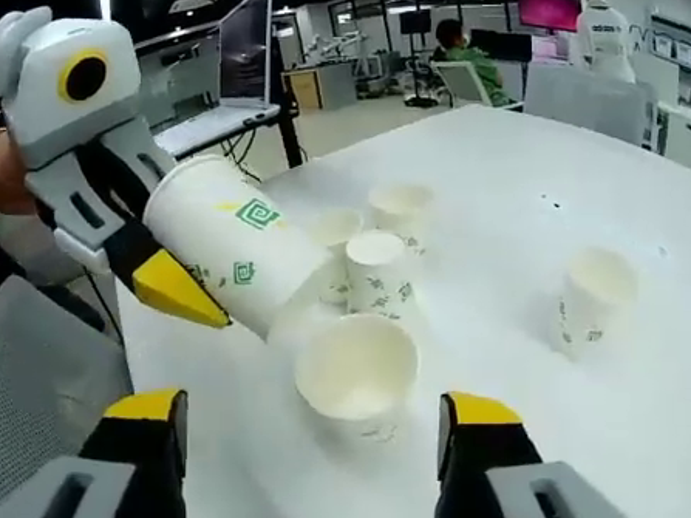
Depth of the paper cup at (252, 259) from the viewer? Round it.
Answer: 14 cm
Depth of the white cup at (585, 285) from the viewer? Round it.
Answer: 18 cm
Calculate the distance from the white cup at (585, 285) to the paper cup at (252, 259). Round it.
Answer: 24 cm
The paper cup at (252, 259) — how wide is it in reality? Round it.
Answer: 5 cm
